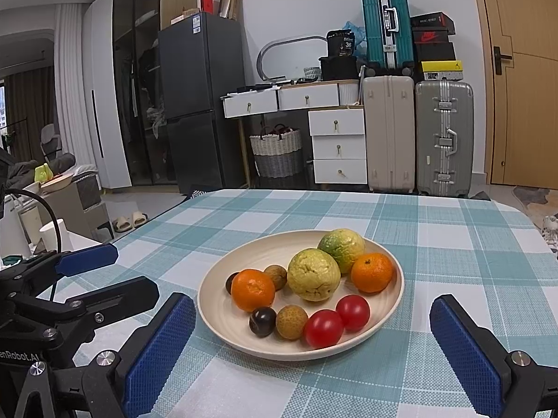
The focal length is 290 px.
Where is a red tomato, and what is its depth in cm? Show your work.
Position in the image: (323, 328)
Opposite edges: (303, 333), (343, 323)
Size in pixels = sqrt((343 - 303)^2 + (333 - 323)^2) = 41 px
Physical size: about 3.0 cm
Distance from the camera = focal length * physical size / size in pixels = 290 * 3.0 / 41 = 21.2 cm
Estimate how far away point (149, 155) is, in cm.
240.3
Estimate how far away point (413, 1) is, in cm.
153.5
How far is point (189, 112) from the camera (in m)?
1.938
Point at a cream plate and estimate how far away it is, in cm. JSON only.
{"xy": [225, 320], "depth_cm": 24.7}
